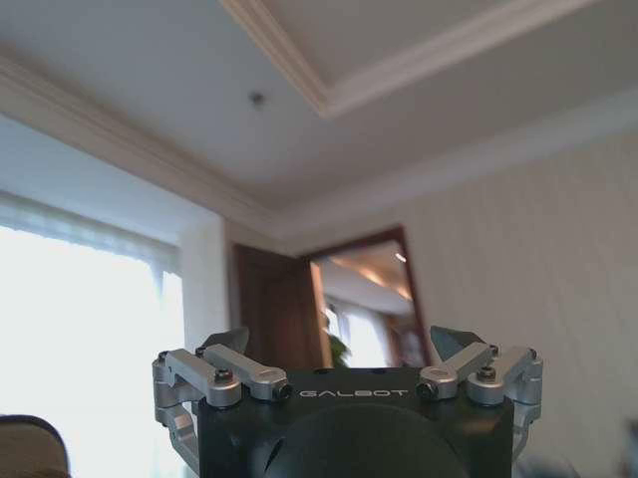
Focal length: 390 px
Q1. Is the spot at pixel (23, 181) in excess of 5.1 m from the lens?
A1. Nope

Q2. Which is more close to camera, the spot at pixel (361, 20) or the spot at pixel (125, 186)?
A2. The spot at pixel (361, 20)

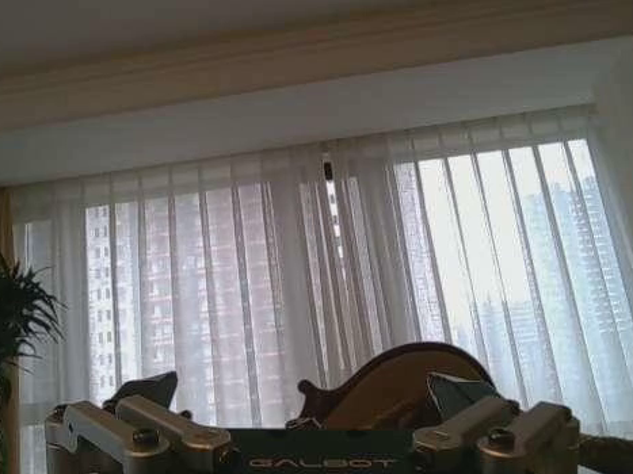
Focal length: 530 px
Q3. Is the spot at pixel (629, 424) in excess of 6 m from the lens?
A3. Nope

Q4. Which is more close to camera, the spot at pixel (422, 60) or the spot at pixel (201, 390)?
A4. The spot at pixel (422, 60)

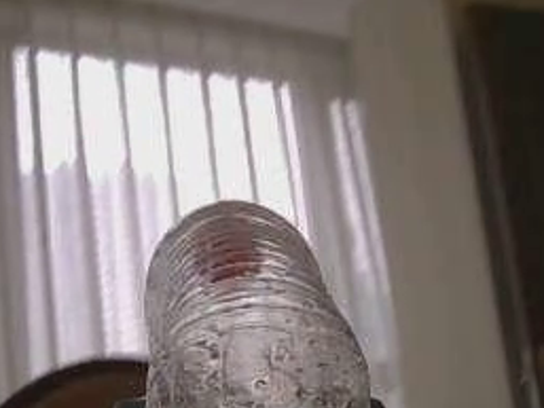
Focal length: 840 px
Q5. Is the spot at pixel (89, 216) in excess of 2 m from the lens?
A5. Yep

Q6. Which is more close to camera, the spot at pixel (17, 91) or the spot at pixel (299, 56)?
A6. The spot at pixel (17, 91)

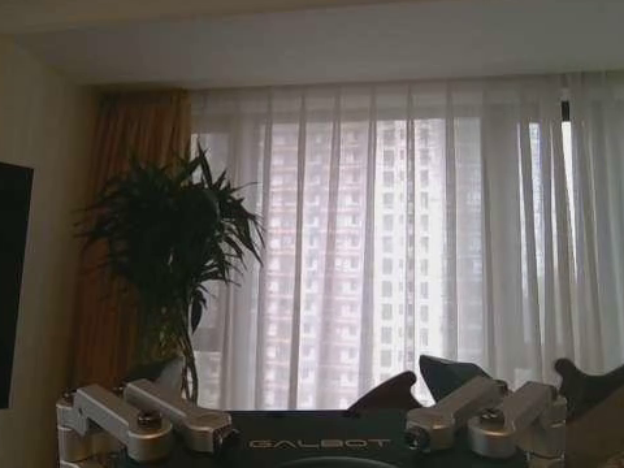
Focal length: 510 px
Q7. Is the spot at pixel (94, 16) in excess of 1 m from the lens?
A7. Yep

Q8. Which is more close to camera, the spot at pixel (163, 213) or the spot at pixel (429, 135)?
A8. The spot at pixel (163, 213)

